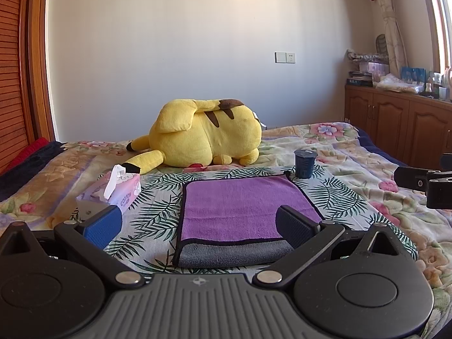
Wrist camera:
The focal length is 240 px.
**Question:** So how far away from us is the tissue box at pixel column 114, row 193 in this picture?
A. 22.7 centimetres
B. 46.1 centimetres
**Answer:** B

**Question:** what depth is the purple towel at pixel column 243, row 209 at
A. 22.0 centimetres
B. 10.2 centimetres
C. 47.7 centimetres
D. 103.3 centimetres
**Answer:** C

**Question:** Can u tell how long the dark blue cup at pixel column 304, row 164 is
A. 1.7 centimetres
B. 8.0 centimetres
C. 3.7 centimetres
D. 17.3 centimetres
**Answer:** B

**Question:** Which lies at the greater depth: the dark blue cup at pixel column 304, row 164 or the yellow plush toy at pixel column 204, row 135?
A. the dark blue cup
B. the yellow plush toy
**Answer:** B

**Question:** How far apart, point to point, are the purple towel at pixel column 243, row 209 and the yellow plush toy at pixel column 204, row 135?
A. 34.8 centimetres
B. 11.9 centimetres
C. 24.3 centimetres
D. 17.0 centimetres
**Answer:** A

